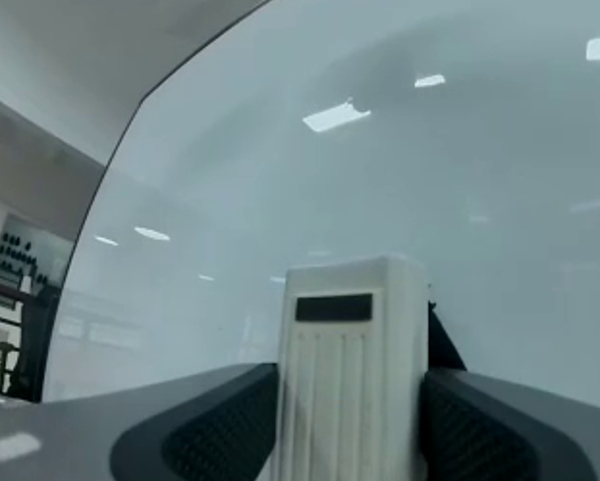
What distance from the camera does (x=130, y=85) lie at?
2.496 metres

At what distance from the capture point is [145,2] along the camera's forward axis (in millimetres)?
2193

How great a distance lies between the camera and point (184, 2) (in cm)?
227.0

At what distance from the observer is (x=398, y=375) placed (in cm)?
8.3
